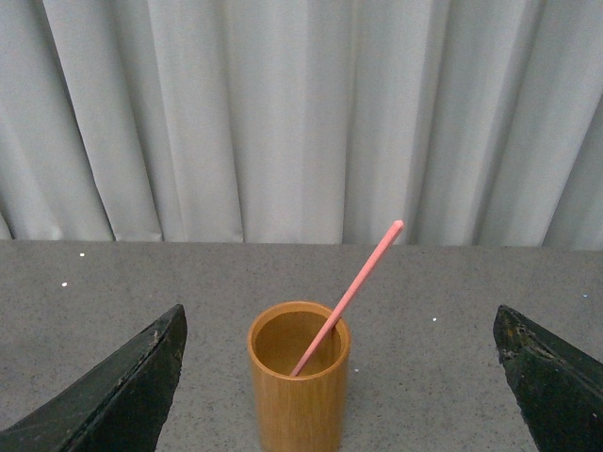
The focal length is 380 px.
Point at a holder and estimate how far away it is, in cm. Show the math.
Pixel: (299, 378)
Opposite edges: (252, 376), (346, 376)
Span in pixels = 346 - 252 = 94 px
Physical span ≈ 7.0 cm
Depth = focal length × physical span / span in pixels = 380 × 7.0 / 94 = 28.3 cm
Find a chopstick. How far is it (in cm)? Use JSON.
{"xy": [350, 293], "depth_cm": 28.8}
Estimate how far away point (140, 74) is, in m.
0.53
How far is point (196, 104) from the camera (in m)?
0.51
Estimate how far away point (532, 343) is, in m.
0.08
